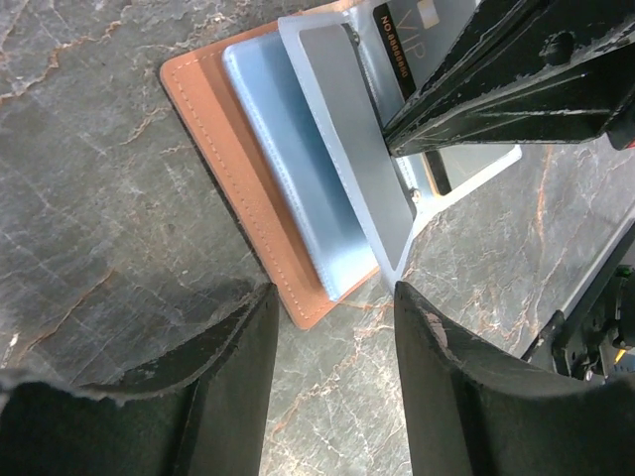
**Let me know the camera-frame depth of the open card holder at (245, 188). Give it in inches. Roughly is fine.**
It's about 6 inches away.

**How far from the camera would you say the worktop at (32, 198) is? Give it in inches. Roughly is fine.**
5 inches or so.

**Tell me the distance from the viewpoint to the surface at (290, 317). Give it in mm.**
It's 164 millimetres away.

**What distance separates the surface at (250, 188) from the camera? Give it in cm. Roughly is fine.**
Maybe 15 centimetres.

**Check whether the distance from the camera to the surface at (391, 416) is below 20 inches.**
Yes.

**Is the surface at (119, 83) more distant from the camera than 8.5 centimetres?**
Yes.

